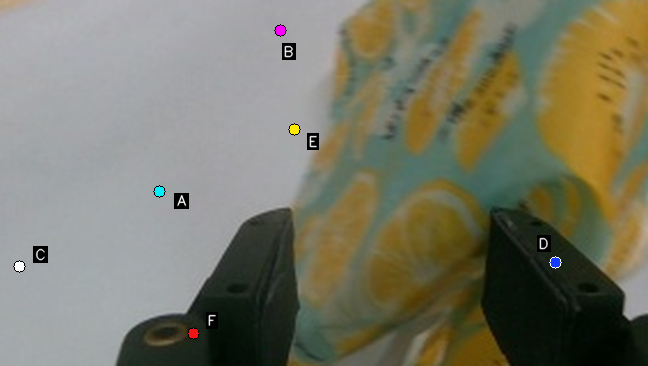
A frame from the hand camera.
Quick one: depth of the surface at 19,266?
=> 314mm.
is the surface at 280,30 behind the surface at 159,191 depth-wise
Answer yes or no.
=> Yes.
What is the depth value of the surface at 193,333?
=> 67mm.
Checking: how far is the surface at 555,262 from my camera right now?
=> 79mm.
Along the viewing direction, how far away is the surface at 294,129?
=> 386mm.
